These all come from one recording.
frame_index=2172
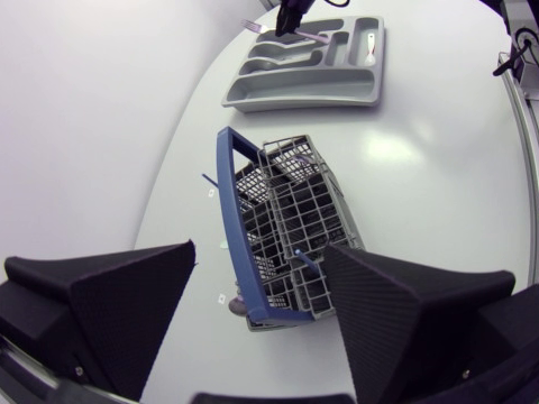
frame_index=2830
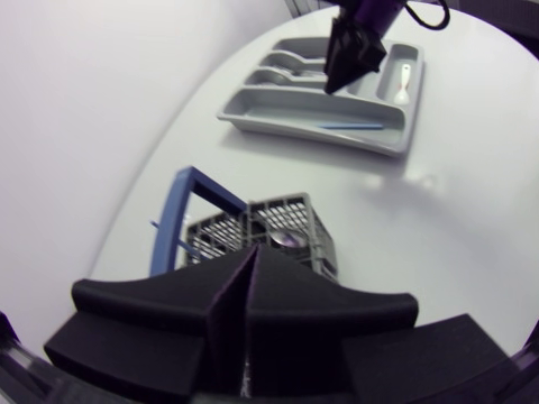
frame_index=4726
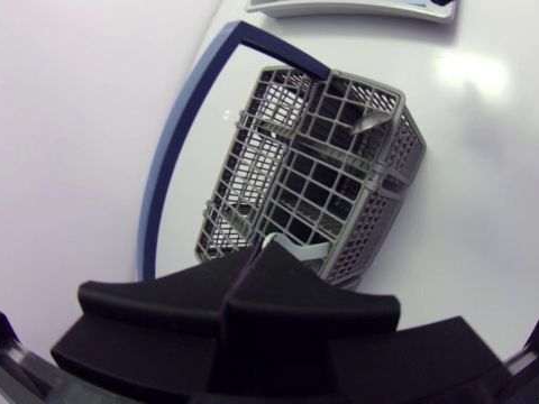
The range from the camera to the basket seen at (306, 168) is 8 inches.
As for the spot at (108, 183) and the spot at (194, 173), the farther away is the spot at (108, 183).
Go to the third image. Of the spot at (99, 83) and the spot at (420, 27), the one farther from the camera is the spot at (99, 83).
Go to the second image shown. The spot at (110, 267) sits 20 inches from the camera.
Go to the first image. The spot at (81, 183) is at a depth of 21 inches.
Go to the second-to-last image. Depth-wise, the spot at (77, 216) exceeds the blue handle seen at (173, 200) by 13 inches.
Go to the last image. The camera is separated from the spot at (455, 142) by 8 inches.
